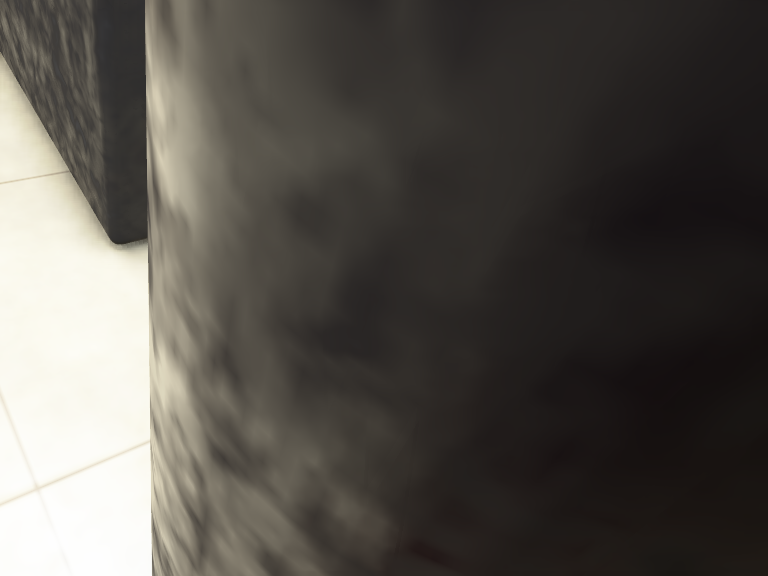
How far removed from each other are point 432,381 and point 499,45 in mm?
53

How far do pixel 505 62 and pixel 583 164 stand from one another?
0.046 feet

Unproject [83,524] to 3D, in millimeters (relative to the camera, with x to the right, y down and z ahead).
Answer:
(-280, 220, 599)

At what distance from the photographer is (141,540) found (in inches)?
23.71

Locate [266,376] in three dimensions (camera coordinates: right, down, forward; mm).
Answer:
(-24, 18, 130)

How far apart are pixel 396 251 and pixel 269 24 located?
3.5 centimetres

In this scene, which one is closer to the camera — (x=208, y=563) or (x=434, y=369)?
(x=434, y=369)

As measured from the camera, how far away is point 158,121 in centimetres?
13.5

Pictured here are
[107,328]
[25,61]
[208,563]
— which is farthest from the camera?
[25,61]

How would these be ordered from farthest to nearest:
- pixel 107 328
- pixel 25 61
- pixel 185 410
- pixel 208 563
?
pixel 25 61, pixel 107 328, pixel 208 563, pixel 185 410

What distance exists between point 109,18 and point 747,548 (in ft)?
2.230

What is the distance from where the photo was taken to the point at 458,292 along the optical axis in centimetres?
8.9

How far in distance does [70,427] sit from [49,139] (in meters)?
0.495

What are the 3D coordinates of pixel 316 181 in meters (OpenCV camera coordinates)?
(-0.010, -0.016, 0.094)

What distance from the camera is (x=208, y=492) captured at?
0.185 meters

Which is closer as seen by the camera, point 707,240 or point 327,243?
point 707,240

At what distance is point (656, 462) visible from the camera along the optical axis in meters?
0.096

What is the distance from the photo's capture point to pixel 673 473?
3.83 inches

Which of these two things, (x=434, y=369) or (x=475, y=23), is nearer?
(x=475, y=23)

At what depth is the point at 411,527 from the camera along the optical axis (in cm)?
13.1

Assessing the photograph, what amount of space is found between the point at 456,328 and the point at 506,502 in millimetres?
40

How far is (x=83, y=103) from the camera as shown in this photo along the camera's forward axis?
74.0 cm

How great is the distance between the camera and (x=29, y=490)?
608 mm
